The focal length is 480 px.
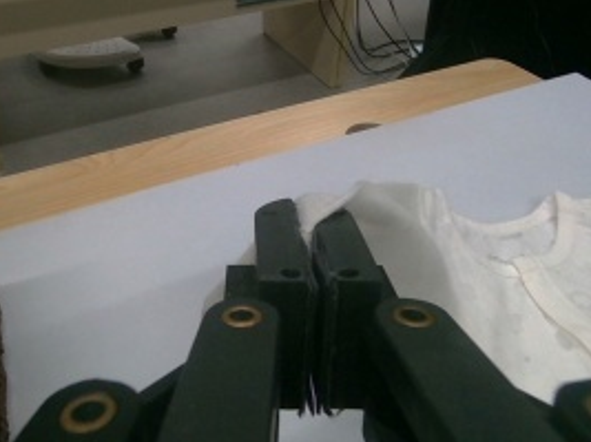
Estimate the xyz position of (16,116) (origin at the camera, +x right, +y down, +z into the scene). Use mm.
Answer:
(-938, -354, 1518)

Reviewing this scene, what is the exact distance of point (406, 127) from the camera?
0.449m

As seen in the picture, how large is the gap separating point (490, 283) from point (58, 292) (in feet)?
0.888

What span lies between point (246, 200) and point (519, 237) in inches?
7.68

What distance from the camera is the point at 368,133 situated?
17.23 inches

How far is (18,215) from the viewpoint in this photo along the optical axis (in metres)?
0.368

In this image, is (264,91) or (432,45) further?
(264,91)

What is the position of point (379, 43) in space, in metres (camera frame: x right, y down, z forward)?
(0.322, -0.693, 1.883)

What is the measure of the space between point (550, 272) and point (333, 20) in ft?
4.661

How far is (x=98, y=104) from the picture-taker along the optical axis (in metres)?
1.581

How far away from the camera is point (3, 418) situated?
223mm

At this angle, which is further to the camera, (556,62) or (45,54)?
(45,54)

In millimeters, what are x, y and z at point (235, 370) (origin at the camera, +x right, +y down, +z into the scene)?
(-8, 19, 61)

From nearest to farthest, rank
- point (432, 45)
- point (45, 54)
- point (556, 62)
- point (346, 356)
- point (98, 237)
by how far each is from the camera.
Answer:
point (346, 356), point (98, 237), point (556, 62), point (432, 45), point (45, 54)

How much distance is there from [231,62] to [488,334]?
5.697ft

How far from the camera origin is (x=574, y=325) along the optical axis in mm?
294

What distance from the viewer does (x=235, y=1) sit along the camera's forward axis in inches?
53.70

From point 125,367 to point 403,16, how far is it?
1.879 metres

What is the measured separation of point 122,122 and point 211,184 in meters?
1.278

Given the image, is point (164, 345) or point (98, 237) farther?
point (98, 237)

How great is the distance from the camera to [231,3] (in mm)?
1362

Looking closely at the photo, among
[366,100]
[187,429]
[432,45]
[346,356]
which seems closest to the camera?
[187,429]

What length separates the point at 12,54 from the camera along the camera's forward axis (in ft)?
3.819
